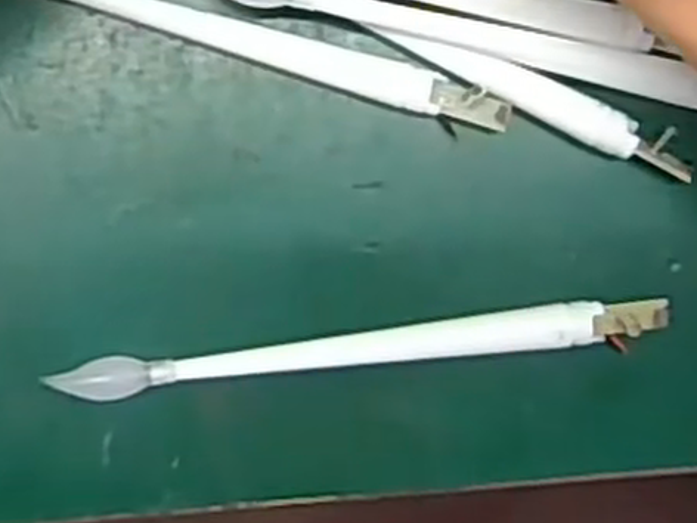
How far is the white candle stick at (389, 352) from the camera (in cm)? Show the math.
Endpoints: (42, 383), (669, 316)
Actual span ≈ 16.7 cm
Apparent span = sqrt((669 - 42)^2 + (383 - 316)^2) = 631 px
Focal length ≈ 1150 px
Depth = focal length * actual span / apparent span = 1150 * 16.7 / 631 = 30.4 cm
